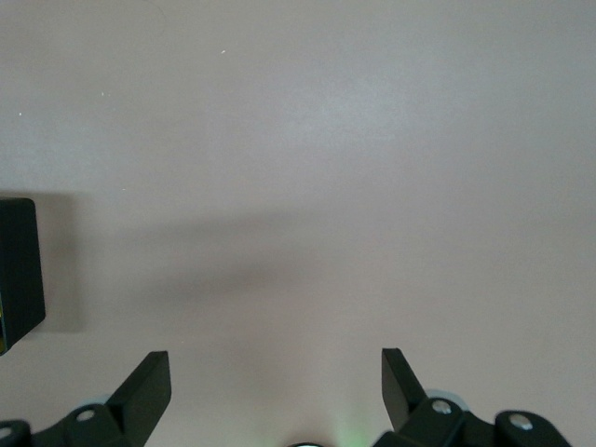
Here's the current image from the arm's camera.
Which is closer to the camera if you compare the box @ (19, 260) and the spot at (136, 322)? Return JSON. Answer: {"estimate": "box @ (19, 260)"}
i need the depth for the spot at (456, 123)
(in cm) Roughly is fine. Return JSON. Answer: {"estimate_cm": 59}
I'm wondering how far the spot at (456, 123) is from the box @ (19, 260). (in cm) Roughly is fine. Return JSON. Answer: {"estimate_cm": 73}
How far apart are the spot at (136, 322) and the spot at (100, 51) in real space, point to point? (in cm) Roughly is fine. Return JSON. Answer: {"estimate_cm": 46}
